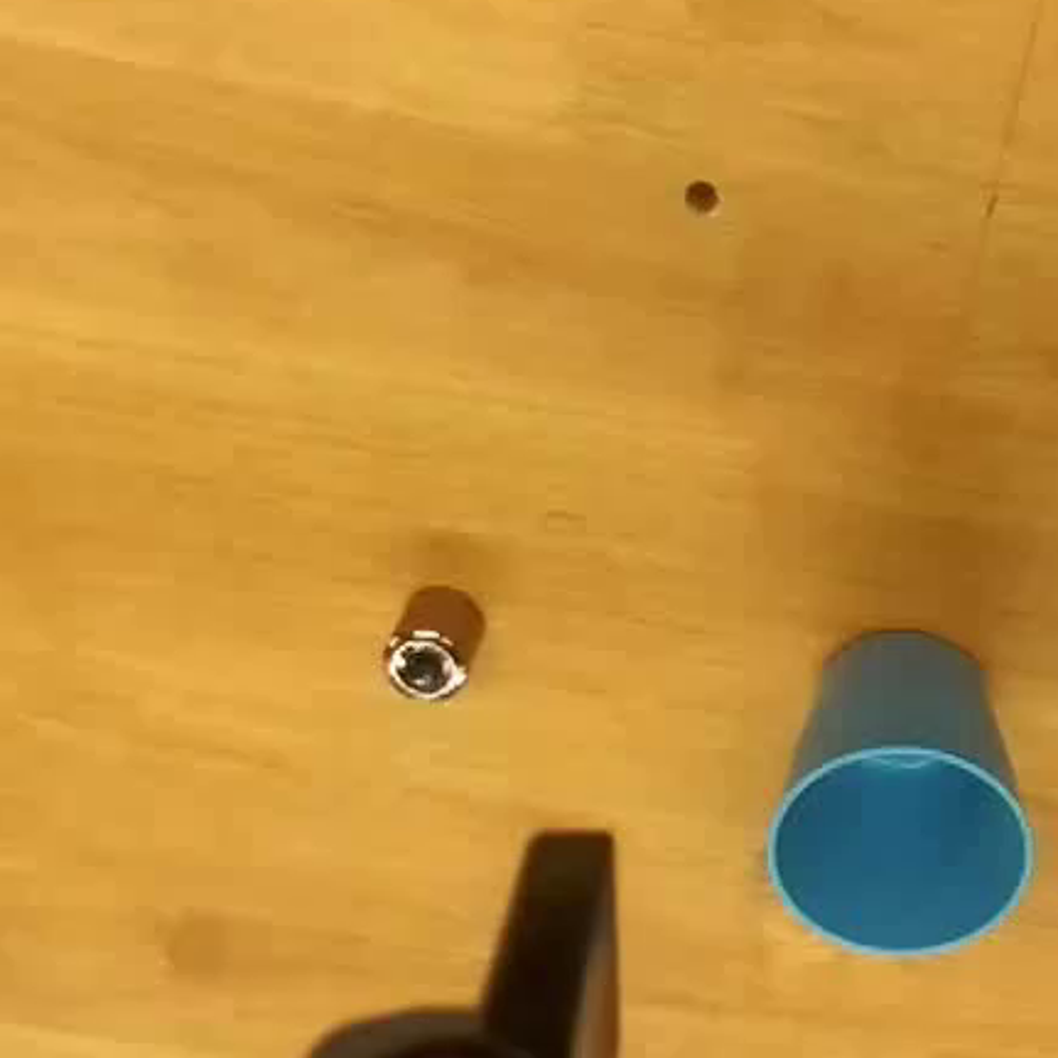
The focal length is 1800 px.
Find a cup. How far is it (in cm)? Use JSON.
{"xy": [897, 821], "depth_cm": 57.5}
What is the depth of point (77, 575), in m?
0.597
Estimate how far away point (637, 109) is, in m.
0.498
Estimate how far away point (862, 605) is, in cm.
57.8
